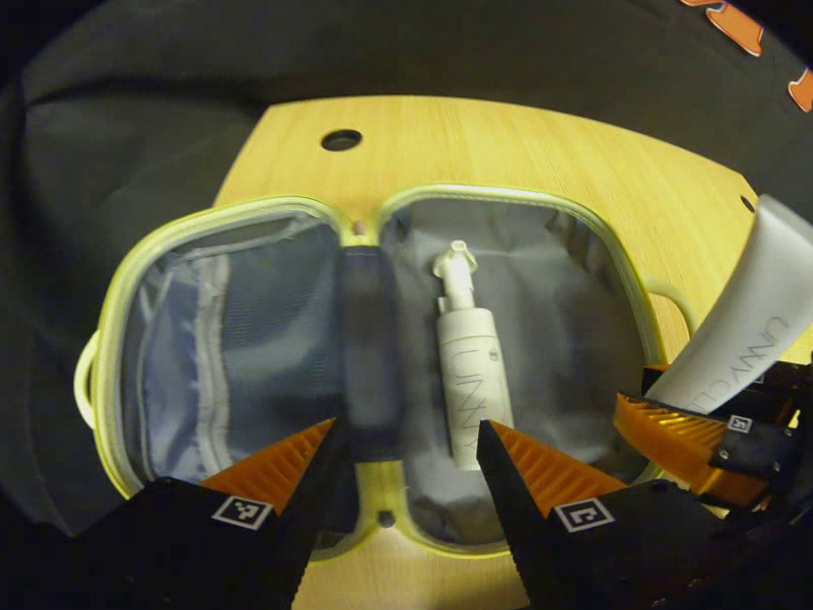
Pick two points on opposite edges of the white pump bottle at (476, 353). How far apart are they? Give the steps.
Real size ~ 4.5 cm
Edges: (439, 358), (501, 351)
Size in pixels = sqrt((501 - 439)**2 + (358 - 351)**2) = 62 px
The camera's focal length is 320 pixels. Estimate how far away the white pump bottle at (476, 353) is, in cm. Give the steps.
Distance from the camera = focal length * real size / size in pixels = 320 * 4.5 / 62 = 23.2 cm
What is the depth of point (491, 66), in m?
0.351
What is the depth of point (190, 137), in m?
0.376
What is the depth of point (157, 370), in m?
0.197
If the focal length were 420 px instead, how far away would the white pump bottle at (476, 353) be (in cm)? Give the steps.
Distance from the camera = focal length * real size / size in pixels = 420 * 4.5 / 62 = 30.5 cm
